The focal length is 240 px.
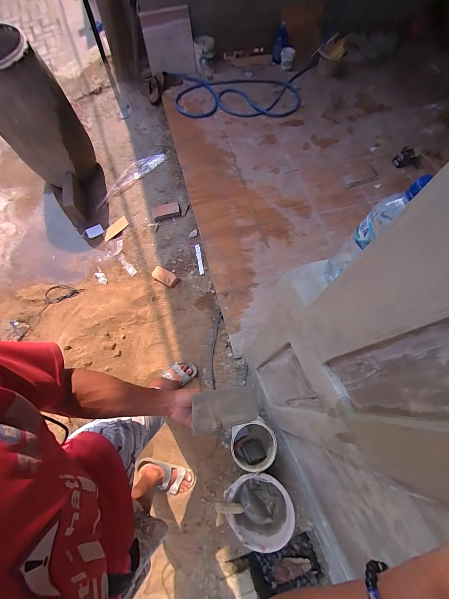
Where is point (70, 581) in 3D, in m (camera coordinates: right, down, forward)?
(-0.149, 0.272, 0.234)

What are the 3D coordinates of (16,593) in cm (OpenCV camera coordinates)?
(-15.3, 21.6, 17.8)

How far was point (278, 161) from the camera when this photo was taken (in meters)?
1.572

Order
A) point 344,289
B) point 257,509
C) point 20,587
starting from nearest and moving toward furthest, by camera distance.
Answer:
point 20,587
point 344,289
point 257,509

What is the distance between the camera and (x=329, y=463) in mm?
652

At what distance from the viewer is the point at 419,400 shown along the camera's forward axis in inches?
11.66

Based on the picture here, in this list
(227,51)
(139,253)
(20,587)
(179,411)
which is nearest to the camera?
(20,587)

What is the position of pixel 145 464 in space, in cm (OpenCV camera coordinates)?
(-34.5, 72.1, 105.6)

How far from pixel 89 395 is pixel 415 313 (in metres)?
0.507

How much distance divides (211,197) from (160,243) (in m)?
0.431

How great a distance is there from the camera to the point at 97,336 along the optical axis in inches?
45.57

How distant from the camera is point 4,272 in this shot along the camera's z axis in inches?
56.92

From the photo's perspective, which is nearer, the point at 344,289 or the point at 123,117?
the point at 344,289

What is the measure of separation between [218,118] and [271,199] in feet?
2.282

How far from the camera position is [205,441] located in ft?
3.621

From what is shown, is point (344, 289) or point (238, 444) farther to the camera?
point (238, 444)

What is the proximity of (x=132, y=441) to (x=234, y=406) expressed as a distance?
0.251 metres

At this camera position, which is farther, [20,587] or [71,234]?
[71,234]

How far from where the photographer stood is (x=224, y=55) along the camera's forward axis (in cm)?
163.1

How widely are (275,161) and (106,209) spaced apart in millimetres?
1171

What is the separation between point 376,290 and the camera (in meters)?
0.289

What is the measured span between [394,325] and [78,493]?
430mm

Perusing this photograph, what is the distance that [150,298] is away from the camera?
133.3 cm
